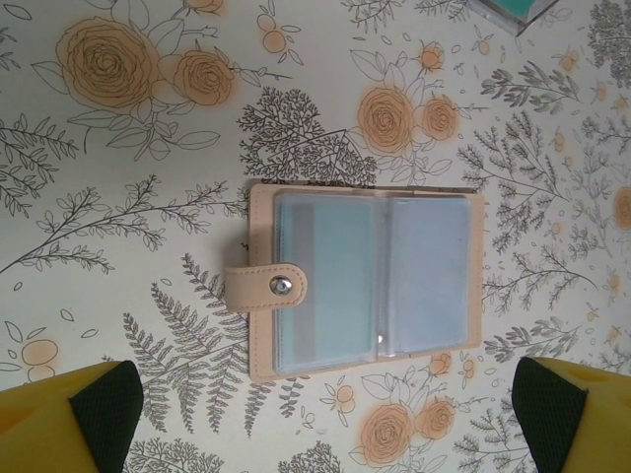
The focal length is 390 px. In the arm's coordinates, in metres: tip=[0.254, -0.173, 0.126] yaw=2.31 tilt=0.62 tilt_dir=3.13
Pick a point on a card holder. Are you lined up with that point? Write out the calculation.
Card holder: pixel (378, 265)
Going straight down, the gripper lands at: (236, 309)
Gap right in the image ≈ 0.084 m
Gap up in the image ≈ 0.016 m
Image right, in the arm's axes = (cos(yaw), sin(yaw)) = (cos(2.31), sin(2.31)) = (-0.674, 0.739)
Image up, in the arm's axes = (-sin(yaw), cos(yaw)) = (-0.739, -0.674)
Move = gap right · image right + gap up · image up = 0.084 · (-0.674, 0.739) + 0.016 · (-0.739, -0.674) = (-0.068, 0.051) m
New position = tip + move = (0.254, -0.173) + (-0.068, 0.051) = (0.186, -0.122) m
Length of the move = √((-0.068)² + 0.051²) = 0.085 m
Lined up (within 0.02 m)? 0.085 ≥ 0.02, so no
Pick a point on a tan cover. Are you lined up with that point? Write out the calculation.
Tan cover: pixel (261, 196)
Going straight down, the gripper lands at: (236, 309)
Gap right in the image ≈ 0.017 m
Gap up in the image ≈ 0.054 m
Image right, in the arm's axes = (cos(yaw), sin(yaw)) = (cos(2.31), sin(2.31)) = (-0.674, 0.739)
Image up, in the arm's axes = (-sin(yaw), cos(yaw)) = (-0.739, -0.674)
Move = gap right · image right + gap up · image up = 0.017 · (-0.674, 0.739) + 0.054 · (-0.739, -0.674) = (-0.051, -0.024) m
New position = tip + move = (0.254, -0.173) + (-0.051, -0.024) = (0.203, -0.197) m
Length of the move = √((-0.051)² + (-0.024)²) = 0.056 m
Lined up (within 0.02 m)? 0.056 ≥ 0.02, so no
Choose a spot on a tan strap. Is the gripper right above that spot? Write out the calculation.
Tan strap: pixel (248, 290)
Going straight down, the gripper lands at: (236, 309)
Gap right in the image ≈ 0.005 m
Gap up in the image ≈ 0.009 m
Image right, in the arm's axes = (cos(yaw), sin(yaw)) = (cos(2.31), sin(2.31)) = (-0.674, 0.739)
Image up, in the arm's axes = (-sin(yaw), cos(yaw)) = (-0.739, -0.674)
Move = gap right · image right + gap up · image up = 0.005 · (-0.674, 0.739) + 0.009 · (-0.739, -0.674) = (-0.010, -0.002) m
New position = tip + move = (0.254, -0.173) + (-0.010, -0.002) = (0.244, -0.175) m
Length of the move = √((-0.010)² + (-0.002)²) = 0.010 m
Lined up (within 0.02 m)? 0.010 < 0.02, so yes
